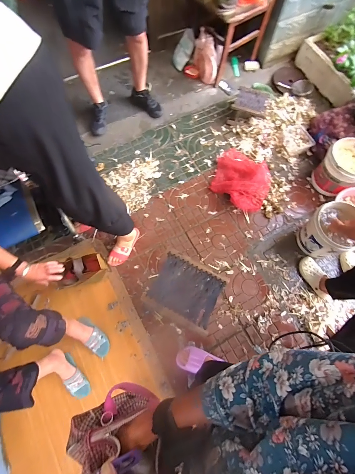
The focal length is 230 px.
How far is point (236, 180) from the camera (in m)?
1.294
